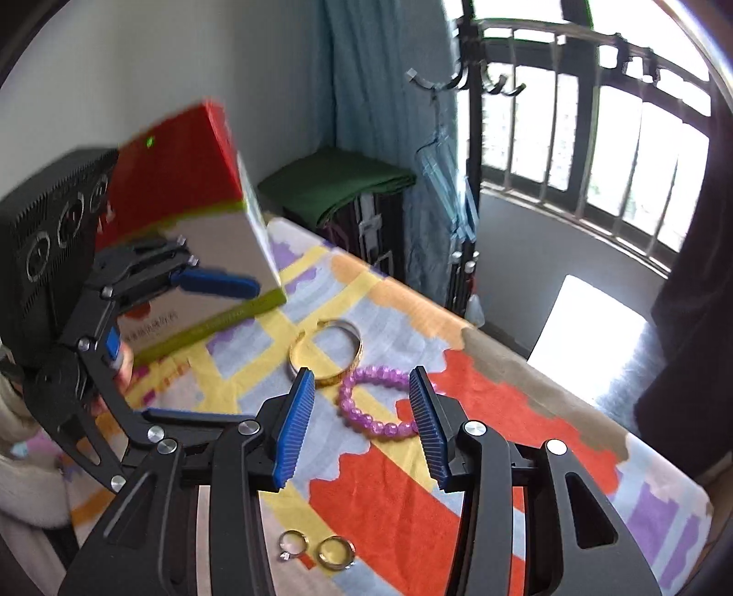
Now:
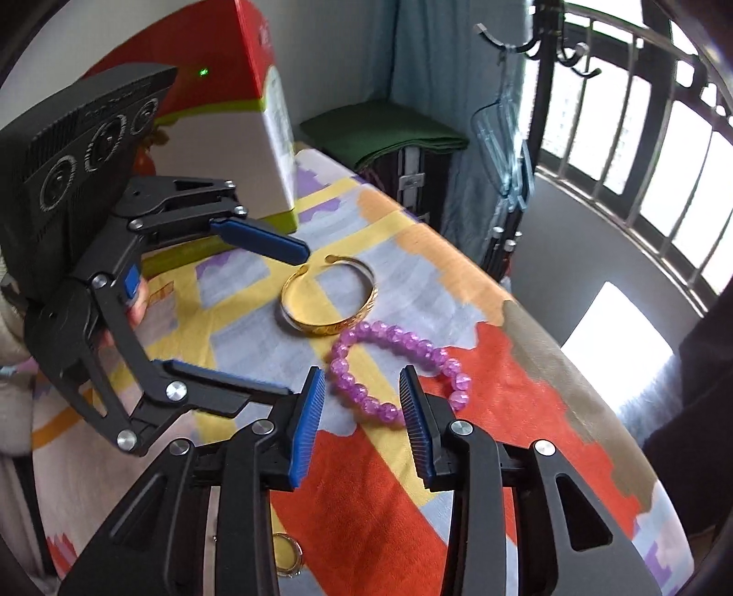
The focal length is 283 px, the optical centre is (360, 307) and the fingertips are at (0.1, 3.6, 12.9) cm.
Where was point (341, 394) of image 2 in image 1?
[354, 424]
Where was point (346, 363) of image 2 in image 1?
[352, 401]
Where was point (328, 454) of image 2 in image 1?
[354, 468]
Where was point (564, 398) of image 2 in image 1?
[523, 390]
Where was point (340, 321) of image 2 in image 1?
[340, 371]
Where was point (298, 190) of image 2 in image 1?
[278, 262]
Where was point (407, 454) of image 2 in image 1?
[412, 456]
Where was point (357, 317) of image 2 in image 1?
[352, 366]
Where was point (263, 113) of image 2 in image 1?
[245, 210]
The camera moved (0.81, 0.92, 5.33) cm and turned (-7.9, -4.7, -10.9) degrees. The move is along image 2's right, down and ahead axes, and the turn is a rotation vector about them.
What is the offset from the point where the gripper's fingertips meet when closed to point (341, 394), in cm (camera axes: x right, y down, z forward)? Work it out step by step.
Same point in image 1: (354, 424)
Lens distortion: too large to triangulate
Estimated depth ≈ 14.6 cm
Right of the camera ≈ -1.0 cm
Down from the camera ≈ 4.7 cm
Offset = (right, down, depth) - fingertips = (-1.0, 4.7, 14.6) - (0.1, 3.6, 12.9) = (-1.1, 1.1, 1.7) cm
If I closed now, would that point be between the fingertips? maybe
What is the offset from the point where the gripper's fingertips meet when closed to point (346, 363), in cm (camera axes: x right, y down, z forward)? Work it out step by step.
Same point in image 1: (352, 401)
Lens distortion: too large to triangulate
Estimated depth ≈ 15.0 cm
Right of the camera = (x - centre x) * depth / focal length = (346 - 360) * 15.0 / 283 = -0.7 cm
Down from the camera = (y - centre y) * depth / focal length = (363 - 307) * 15.0 / 283 = 3.0 cm
Offset = (right, down, depth) - fingertips = (-0.7, 3.0, 15.0) - (0.1, 3.6, 12.9) = (-0.8, -0.6, 2.1) cm
If I closed now, would that point be between the fingertips? no
